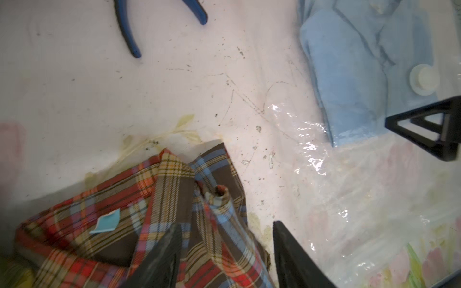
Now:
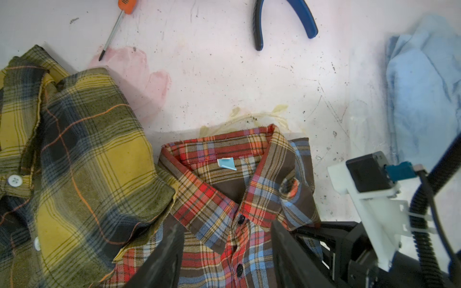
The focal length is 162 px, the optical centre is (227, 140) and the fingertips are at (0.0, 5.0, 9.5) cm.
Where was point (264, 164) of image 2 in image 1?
[152, 207]
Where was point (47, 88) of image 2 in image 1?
out of view
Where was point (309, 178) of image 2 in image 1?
[229, 193]
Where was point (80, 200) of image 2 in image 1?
out of view
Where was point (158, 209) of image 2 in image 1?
out of view
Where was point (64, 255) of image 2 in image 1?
out of view
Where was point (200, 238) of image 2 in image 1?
out of view
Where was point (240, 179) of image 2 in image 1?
[132, 234]
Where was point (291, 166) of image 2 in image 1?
[191, 195]
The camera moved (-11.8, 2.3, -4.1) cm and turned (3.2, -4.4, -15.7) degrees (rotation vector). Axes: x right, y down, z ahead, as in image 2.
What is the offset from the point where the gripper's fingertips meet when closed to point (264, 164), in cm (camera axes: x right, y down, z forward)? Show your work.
Match in image 1: (152, 207)
Lens distortion: small
With the camera's turn undone = (152, 207) rotated by (-3.2, 4.4, 15.7) degrees = (149, 194)
Parallax in x = 149 - 264 = -115 px
Pixels from centre = 149 - 227 = -78 px
Depth = (focal length * move right - pixels from centre * move ahead) / parallax = (162 * (-11.8) - (-78) * (-4.1)) / (-115) = (-1911.6 - 319.8) / (-115) = -2231.4 / (-115) = 19.4 cm
Right of the camera = (x - centre x) * depth / focal length = (264 - 227) * 19.4 / 162 = 4.4 cm
Down from the camera = (y - centre y) * depth / focal length = (164 - 140) * 19.4 / 162 = 2.9 cm
Offset = (right, down, depth) - fingertips = (4.4, 2.9, 19.4) - (0.0, 5.0, 9.5) = (4.4, -2.1, 9.9) cm
Between the fingers? no
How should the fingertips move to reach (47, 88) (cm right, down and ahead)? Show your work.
Match in image 1: out of view, so can't triangulate
Depth by eye ≈ 18.0 cm
Right of the camera ≈ -20.2 cm
Down from the camera ≈ -5.4 cm
Offset = (right, down, depth) - fingertips = (-20.2, -5.4, 18.0) - (0.0, 5.0, 9.5) = (-20.2, -10.4, 8.5) cm
Between the fingers? no
